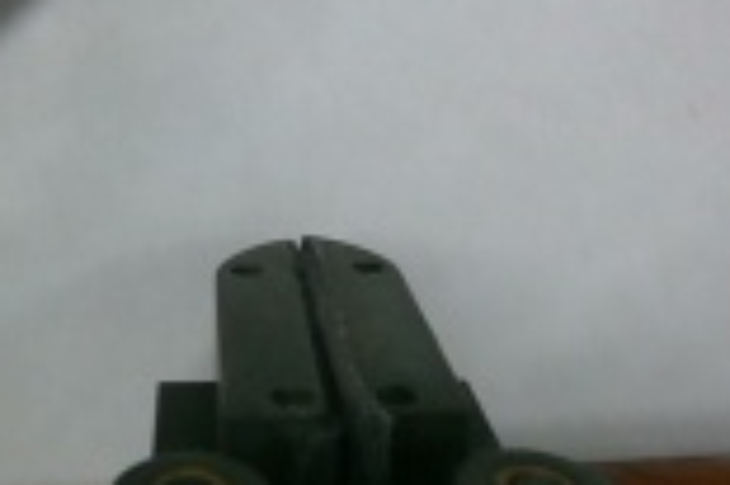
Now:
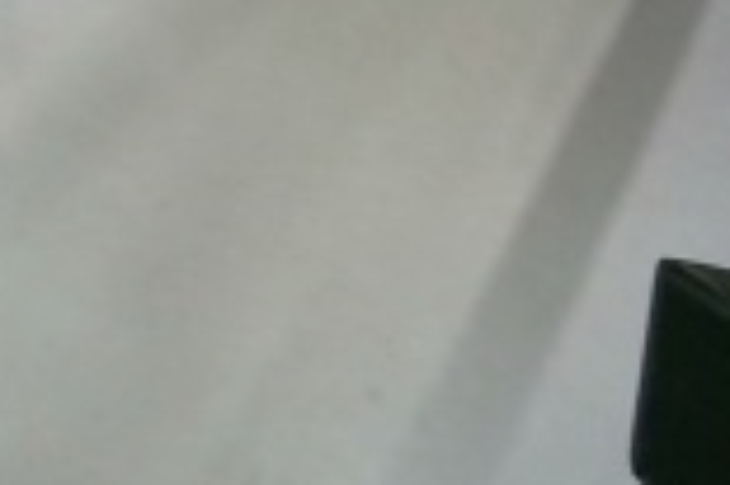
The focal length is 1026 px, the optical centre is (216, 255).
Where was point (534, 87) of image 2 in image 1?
out of view
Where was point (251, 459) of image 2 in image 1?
out of view
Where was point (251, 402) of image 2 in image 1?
out of view
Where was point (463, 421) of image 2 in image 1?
out of view
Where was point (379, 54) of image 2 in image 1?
out of view
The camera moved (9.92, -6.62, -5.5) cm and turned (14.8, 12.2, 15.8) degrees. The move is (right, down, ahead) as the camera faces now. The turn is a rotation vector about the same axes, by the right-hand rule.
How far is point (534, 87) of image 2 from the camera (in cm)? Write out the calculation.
Same point in image 1: out of view, so can't triangulate
Depth ≈ 22.4 cm
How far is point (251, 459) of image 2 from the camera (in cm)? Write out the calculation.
Same point in image 1: out of view, so can't triangulate
Depth ≈ 19.3 cm
